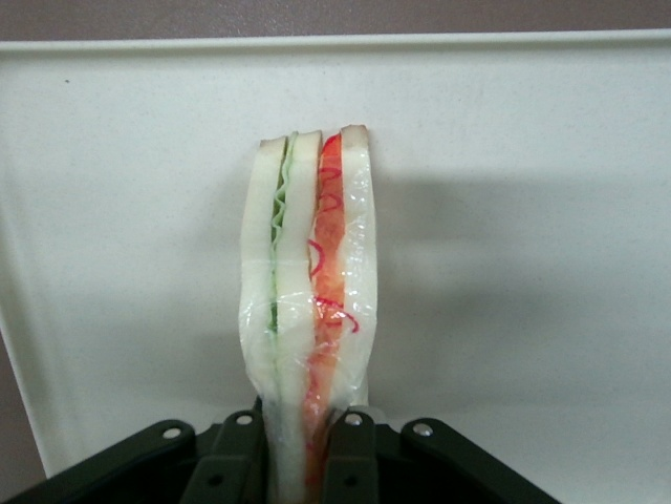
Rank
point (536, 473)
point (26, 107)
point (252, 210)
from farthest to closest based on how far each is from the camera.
1. point (536, 473)
2. point (26, 107)
3. point (252, 210)

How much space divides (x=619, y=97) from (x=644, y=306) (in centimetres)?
10.3

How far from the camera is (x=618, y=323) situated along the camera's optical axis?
0.673ft

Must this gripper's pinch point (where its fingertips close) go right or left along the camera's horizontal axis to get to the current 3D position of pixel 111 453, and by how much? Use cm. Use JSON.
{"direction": "left", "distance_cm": 4.5}

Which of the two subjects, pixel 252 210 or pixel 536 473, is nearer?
pixel 252 210

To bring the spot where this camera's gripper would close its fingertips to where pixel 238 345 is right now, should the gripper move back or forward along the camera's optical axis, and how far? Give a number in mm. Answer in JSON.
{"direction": "forward", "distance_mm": 52}

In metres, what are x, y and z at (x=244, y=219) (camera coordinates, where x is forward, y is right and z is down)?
(0.156, -0.036, -0.014)

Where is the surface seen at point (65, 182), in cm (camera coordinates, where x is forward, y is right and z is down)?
(19.0, -12.8, -3.5)

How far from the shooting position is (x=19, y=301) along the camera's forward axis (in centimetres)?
21.0

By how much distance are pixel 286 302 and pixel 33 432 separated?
208 mm

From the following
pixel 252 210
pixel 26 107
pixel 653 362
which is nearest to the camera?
pixel 252 210

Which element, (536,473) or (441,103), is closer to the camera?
(441,103)

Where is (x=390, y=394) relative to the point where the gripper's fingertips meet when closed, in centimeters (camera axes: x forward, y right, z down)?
(5.9, 4.1, 2.2)

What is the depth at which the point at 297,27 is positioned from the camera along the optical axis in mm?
168

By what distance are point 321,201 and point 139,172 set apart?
93mm

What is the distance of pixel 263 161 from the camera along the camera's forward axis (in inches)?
6.68

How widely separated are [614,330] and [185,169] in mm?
226

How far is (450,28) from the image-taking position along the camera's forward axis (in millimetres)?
166

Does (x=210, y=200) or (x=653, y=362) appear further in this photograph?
(x=653, y=362)

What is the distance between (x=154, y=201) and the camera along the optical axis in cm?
19.2

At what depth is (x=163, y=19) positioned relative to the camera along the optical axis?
0.169m

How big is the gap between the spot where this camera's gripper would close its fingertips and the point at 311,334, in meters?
0.040

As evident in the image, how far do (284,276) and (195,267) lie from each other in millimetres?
79

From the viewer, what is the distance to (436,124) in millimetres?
178

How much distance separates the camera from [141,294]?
20.8cm

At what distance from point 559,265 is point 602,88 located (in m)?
0.079

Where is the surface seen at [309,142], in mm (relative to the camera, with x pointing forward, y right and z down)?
(171, -12, -48)
